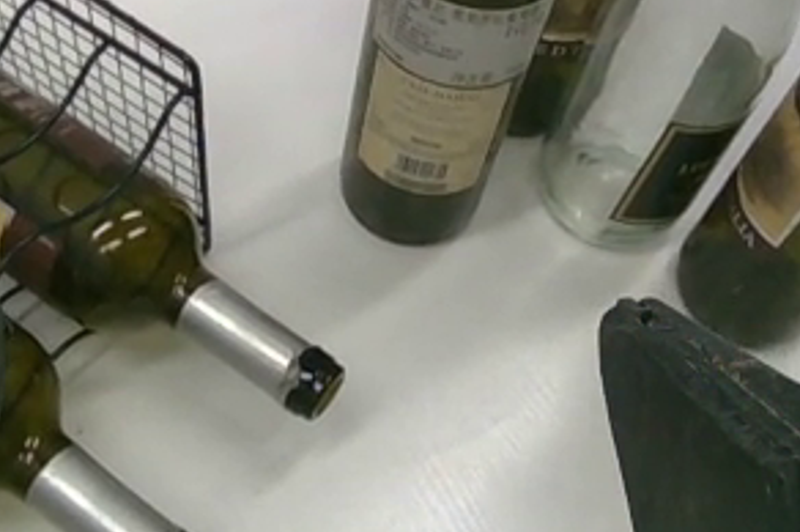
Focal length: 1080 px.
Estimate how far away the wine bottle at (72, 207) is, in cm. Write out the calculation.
Actual size: about 6.9 cm
Endpoints: (20, 280), (115, 149)
Size in the image = sqrt((115 - 20)^2 + (280 - 149)^2) = 162 px
Distance from the camera = focal length * actual size / size in the image = 1080 * 6.9 / 162 = 46.0 cm
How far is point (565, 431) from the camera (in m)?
0.50
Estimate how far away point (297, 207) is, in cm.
55.5
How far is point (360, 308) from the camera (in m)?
0.53
